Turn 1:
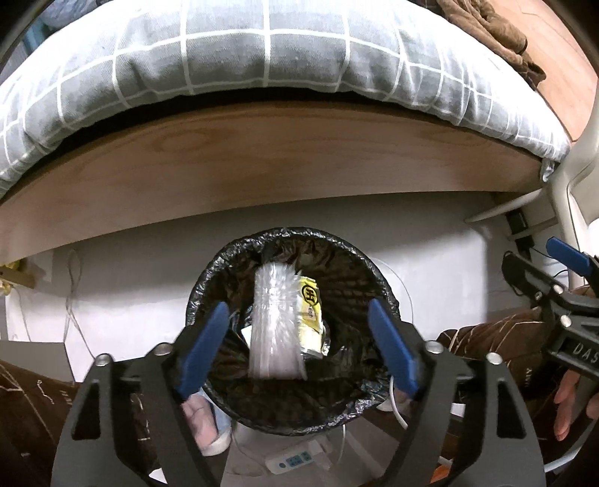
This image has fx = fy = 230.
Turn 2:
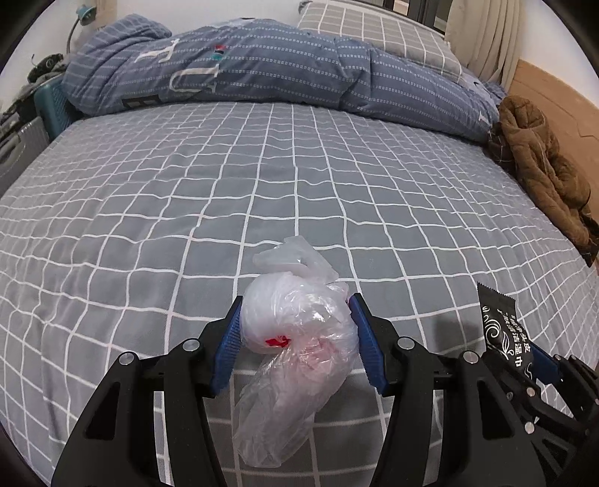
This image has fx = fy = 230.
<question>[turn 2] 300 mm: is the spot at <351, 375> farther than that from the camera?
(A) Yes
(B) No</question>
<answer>B</answer>
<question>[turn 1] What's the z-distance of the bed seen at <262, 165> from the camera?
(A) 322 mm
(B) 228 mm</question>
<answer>B</answer>
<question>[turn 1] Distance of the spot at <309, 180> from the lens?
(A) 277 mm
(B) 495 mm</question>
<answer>A</answer>
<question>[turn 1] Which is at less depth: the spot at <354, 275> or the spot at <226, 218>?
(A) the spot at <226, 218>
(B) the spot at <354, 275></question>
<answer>B</answer>
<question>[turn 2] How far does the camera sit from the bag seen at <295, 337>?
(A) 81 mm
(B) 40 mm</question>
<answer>A</answer>
